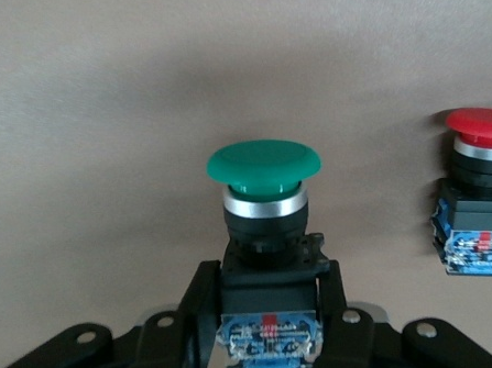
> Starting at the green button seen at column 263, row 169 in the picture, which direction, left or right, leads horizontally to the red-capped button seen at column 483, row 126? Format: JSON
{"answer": "right"}
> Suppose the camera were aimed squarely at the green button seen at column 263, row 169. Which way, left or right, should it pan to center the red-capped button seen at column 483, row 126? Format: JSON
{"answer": "right"}
